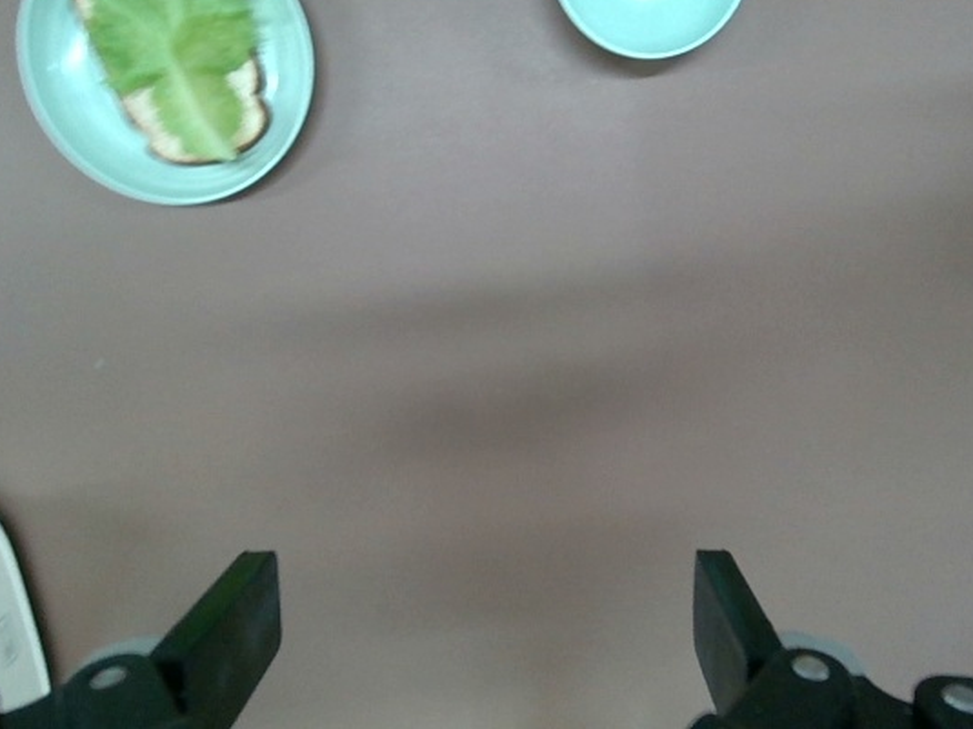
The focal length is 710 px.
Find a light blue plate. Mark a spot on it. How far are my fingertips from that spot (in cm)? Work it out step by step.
Where the fingertips would meet: at (488, 567), depth ≈ 16.4 cm
Light blue plate: at (77, 109), depth ≈ 50.5 cm
Ahead = object depth - fingertip depth = 50.5 - 16.4 = 34.1 cm
Right of the fingertips ≈ -31.9 cm
Down from the fingertips ≈ -20.0 cm
Total distance = √(ahead² + right² + down²) = √(34.1² + (-31.9)² + (-20.0)²) = 50.8 cm
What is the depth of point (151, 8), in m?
0.481
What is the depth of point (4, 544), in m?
0.559
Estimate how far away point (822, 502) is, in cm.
59.9
